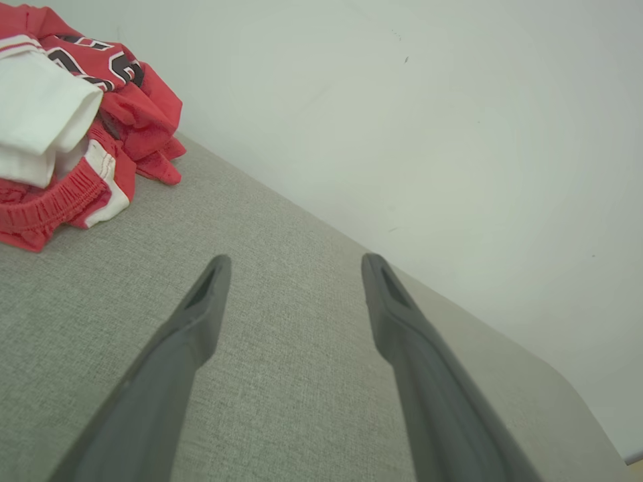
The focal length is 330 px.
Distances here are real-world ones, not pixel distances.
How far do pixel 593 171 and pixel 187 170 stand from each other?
0.707 m

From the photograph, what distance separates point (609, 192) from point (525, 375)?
1.340ft

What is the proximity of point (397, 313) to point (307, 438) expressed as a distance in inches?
6.38

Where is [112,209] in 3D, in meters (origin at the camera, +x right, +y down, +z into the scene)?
(-0.150, -0.023, 0.219)

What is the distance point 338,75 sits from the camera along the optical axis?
54.1 cm

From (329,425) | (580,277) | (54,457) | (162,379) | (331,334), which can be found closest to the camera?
(162,379)

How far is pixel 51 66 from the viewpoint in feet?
0.593

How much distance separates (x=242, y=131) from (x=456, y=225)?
453 mm

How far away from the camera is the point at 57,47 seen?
0.209m

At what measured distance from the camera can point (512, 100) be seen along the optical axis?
56.9cm

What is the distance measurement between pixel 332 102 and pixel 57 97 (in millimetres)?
446

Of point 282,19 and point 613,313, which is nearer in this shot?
point 282,19

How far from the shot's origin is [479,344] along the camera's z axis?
1.583 feet

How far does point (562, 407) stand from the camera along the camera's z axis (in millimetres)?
508

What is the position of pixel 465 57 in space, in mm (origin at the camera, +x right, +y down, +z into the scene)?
(225, -289, 537)

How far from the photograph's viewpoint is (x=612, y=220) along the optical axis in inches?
26.64

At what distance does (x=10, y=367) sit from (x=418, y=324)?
7.21 inches

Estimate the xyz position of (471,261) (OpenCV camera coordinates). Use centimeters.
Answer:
(31.7, 4.4, 71.5)

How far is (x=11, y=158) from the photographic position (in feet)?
0.537

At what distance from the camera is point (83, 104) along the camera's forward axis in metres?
0.183

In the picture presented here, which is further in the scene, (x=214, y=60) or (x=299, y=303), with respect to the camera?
(x=214, y=60)

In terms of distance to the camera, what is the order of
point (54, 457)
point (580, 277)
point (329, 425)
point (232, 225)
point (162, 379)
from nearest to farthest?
point (162, 379), point (54, 457), point (329, 425), point (232, 225), point (580, 277)

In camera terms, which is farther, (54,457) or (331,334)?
(331,334)
